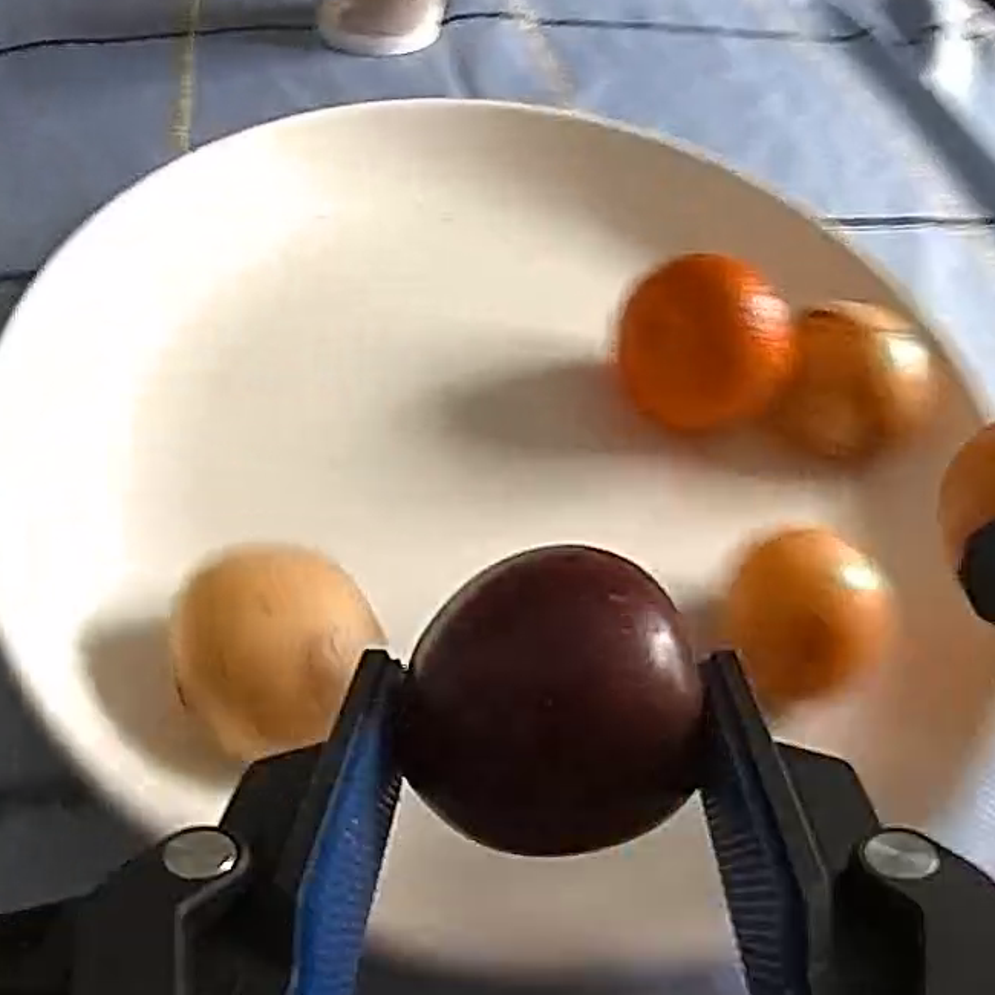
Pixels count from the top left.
Can you estimate how wide the dark fruit at (556, 698) actually is?
[A] 36 millimetres
[B] 75 millimetres
[C] 52 millimetres
[D] 108 millimetres
A

Distance of the dark fruit at (556, 698) relative to the white oval plate at (334, 332)?
[A] 51 millimetres
[B] 95 millimetres
[C] 176 millimetres
C

Which is at less depth: the white oval plate or the dark fruit at (556, 698)?
[A] the dark fruit
[B] the white oval plate
A

